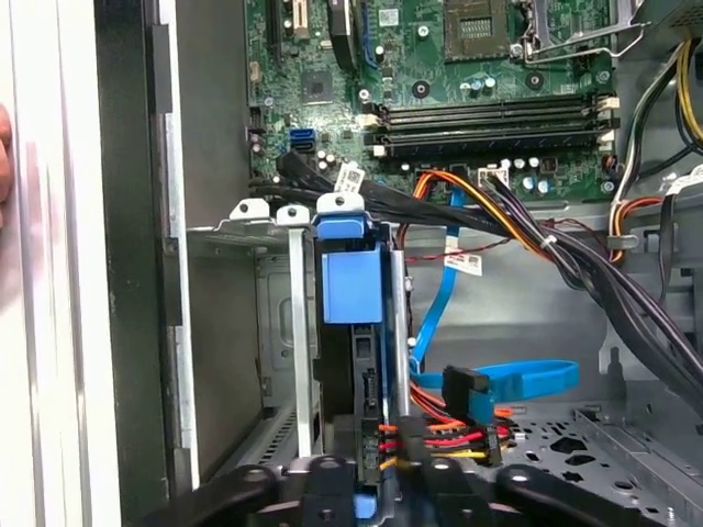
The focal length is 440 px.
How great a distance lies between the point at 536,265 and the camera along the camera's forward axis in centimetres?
30.7

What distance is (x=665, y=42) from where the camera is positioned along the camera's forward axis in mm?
269

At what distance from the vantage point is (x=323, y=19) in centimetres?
29.8

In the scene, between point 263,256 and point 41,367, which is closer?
point 263,256

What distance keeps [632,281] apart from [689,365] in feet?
0.162

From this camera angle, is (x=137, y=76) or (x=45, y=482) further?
(x=45, y=482)

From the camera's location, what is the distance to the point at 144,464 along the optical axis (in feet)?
0.498

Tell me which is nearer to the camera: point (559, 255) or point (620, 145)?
point (559, 255)

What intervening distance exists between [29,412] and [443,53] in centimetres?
41.8

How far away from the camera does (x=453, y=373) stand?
0.593 feet

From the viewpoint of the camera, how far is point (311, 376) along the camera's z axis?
0.169m

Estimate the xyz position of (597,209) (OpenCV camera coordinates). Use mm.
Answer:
(167, -40, 292)

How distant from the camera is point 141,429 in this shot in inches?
5.98

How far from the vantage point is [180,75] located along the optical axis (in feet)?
0.528

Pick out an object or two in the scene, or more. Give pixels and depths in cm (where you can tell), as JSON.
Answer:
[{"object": "metal drive cage", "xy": [247, 225], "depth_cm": 16.9}, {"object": "disk", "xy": [349, 331], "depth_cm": 16.5}, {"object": "flat blue cable", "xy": [516, 379]}]

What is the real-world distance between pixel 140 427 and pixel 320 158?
202mm

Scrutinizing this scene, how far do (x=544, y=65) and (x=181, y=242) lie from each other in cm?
26.3

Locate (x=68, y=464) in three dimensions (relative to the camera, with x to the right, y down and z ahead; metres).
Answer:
(-0.224, 0.157, 0.344)
